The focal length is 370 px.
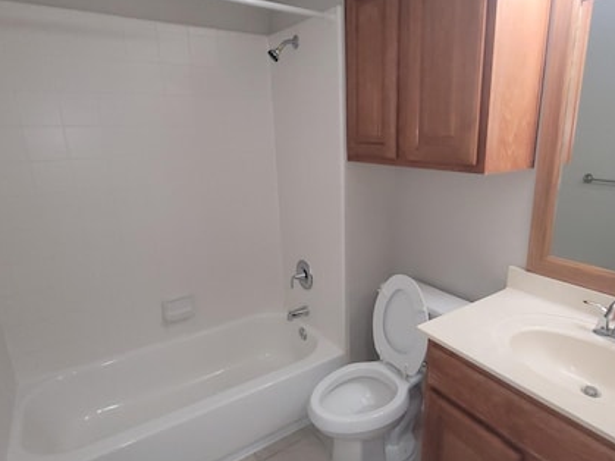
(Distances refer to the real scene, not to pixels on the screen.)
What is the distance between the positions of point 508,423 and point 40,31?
2.44m

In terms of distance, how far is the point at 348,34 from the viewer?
1651 mm

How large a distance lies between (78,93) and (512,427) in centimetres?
228

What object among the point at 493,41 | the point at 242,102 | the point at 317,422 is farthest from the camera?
the point at 242,102

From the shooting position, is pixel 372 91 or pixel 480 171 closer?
pixel 480 171

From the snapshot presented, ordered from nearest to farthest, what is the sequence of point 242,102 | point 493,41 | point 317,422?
point 493,41 < point 317,422 < point 242,102

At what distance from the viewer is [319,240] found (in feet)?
7.09

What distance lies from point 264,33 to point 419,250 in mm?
1650

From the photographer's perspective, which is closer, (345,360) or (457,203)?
(457,203)

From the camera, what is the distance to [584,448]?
799 millimetres

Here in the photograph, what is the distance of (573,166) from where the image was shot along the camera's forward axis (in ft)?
4.09

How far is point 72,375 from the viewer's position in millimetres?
2129

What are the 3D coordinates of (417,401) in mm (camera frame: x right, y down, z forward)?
(556, 851, 1797)

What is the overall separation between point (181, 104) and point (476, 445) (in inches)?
83.6

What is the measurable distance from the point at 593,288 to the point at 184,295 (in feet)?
6.95

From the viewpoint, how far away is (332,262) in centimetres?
206

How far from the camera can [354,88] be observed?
1670 millimetres

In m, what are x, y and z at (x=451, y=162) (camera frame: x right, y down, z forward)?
(0.52, -0.24, 1.30)

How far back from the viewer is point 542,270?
136 centimetres

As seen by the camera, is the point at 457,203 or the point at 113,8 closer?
the point at 457,203

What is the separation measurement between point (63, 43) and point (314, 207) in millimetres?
1414

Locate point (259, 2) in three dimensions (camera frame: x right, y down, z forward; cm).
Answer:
(-19, -96, 163)

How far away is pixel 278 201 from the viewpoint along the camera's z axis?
8.33ft
